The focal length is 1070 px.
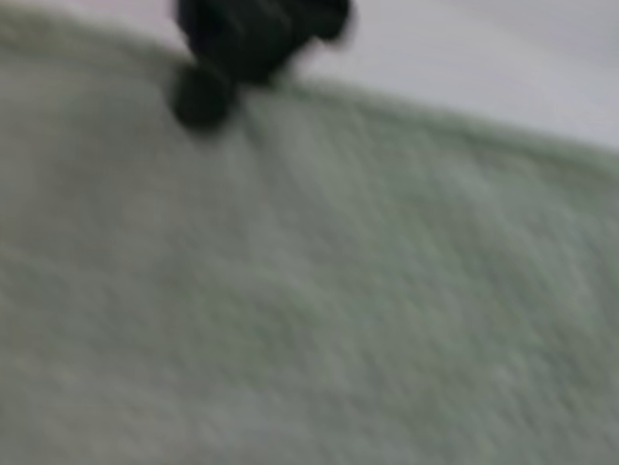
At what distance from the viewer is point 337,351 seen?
13.22 inches

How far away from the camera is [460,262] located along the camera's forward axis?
36.6 centimetres

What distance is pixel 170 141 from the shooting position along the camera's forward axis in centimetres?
38.5

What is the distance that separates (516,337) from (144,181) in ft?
0.448

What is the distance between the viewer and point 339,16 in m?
0.335

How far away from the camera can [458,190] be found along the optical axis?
388 millimetres

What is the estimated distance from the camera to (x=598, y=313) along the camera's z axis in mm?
358

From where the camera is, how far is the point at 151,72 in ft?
1.330

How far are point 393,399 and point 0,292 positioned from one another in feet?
0.409

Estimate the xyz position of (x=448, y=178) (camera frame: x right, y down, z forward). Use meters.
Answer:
(0.051, -0.020, 0.391)

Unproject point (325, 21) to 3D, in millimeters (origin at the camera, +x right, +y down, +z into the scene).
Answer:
(5, -64, 333)

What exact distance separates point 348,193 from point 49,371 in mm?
122

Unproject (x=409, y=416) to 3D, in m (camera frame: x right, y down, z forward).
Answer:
(0.031, 0.057, 0.324)

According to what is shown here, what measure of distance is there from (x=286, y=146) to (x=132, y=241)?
0.232 ft

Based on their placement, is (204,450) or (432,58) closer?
(204,450)

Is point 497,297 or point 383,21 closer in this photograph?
point 497,297

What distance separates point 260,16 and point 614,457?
175 millimetres

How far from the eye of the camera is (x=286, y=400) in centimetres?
32.2

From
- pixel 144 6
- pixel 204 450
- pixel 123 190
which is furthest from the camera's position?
pixel 144 6

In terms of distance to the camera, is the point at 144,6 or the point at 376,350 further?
the point at 144,6

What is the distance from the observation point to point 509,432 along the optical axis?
0.325 m

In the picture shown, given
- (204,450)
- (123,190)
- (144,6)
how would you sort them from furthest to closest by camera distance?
1. (144,6)
2. (123,190)
3. (204,450)
